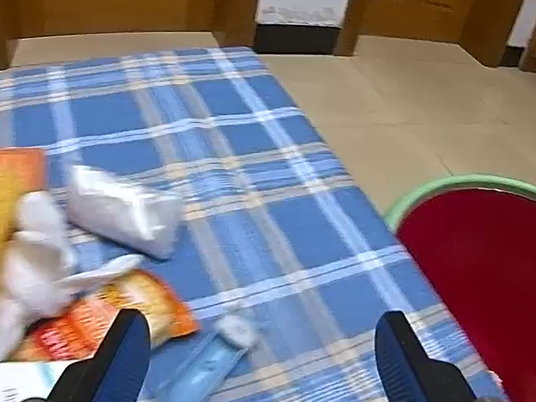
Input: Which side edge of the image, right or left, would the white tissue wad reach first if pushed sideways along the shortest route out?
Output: Left.
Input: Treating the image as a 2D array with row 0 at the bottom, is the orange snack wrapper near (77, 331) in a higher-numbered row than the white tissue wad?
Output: No.
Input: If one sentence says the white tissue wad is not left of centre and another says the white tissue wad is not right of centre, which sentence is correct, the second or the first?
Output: The second.
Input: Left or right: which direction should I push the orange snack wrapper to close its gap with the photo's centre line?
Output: Right.
